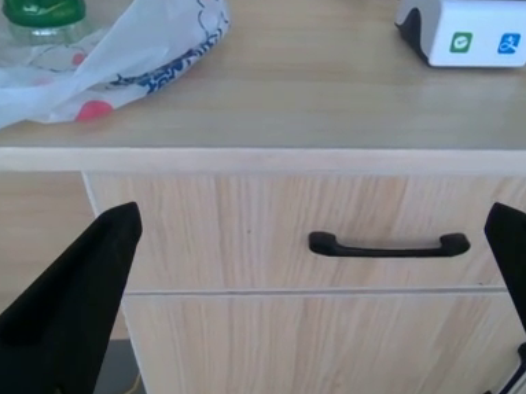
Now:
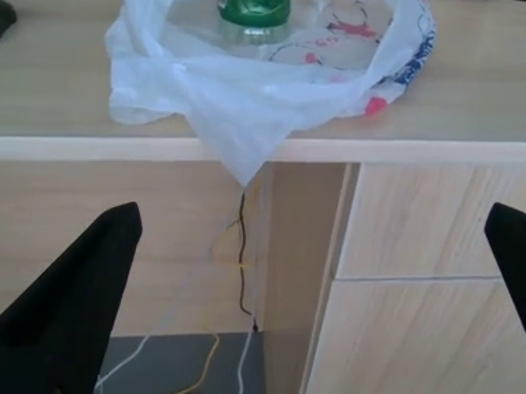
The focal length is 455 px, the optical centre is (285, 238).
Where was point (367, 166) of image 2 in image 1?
[90, 176]
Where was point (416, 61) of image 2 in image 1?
[180, 61]
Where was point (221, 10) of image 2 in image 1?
[3, 10]
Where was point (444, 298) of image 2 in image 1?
[252, 313]
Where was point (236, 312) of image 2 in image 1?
hidden
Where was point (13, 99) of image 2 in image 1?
out of view
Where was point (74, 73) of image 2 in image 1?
out of view
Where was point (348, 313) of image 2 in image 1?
[152, 327]
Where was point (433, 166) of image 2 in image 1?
[166, 175]
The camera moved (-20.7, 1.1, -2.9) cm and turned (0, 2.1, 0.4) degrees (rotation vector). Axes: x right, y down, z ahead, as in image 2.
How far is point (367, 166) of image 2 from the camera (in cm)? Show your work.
Match in image 1: (90, 176)
Lens distortion: small
Without the rotation = (90, 176) rotated by (0, -2.1, -0.4) degrees = (69, 176)
Shift in x = 69 - 367 = -298 px
Pixels from centre = 69 - 285 = -216 px
Depth = (focal length * move right - pixels from centre * move ahead) / shift = (455 * (-20.7) - (-216) * (-2.9)) / (-298) = (-9418.5 - 626.4) / (-298) = -10044.9 / (-298) = 33.7 cm
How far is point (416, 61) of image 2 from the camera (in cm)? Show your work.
Match in image 1: (180, 61)
Lens distortion: small
Without the rotation = (180, 61) rotated by (0, -2.1, -0.4) degrees = (161, 60)
Shift in x = 161 - 416 = -255 px
Pixels from centre = 161 - 285 = -124 px
Depth = (focal length * move right - pixels from centre * move ahead) / shift = (455 * (-20.7) - (-124) * (-2.9)) / (-255) = (-9418.5 - 359.6) / (-255) = -9778.1 / (-255) = 38.3 cm
